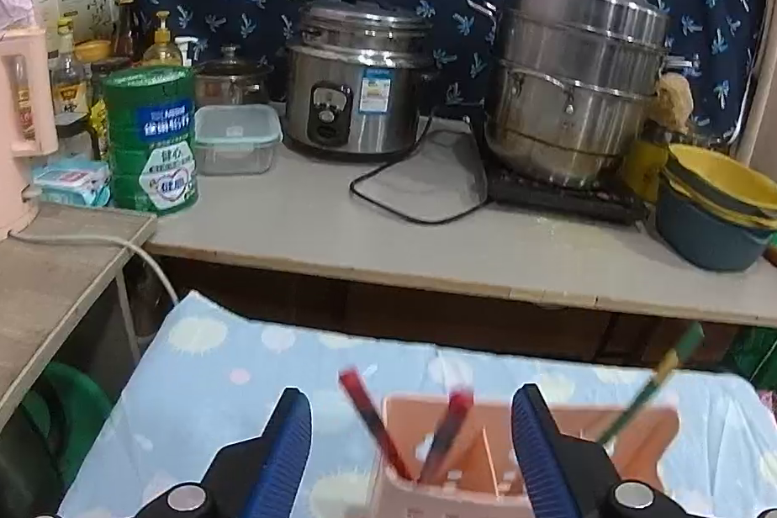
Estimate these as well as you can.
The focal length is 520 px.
Question: how wide would u say the rice cooker is
Answer: Roughly 23.2 centimeters

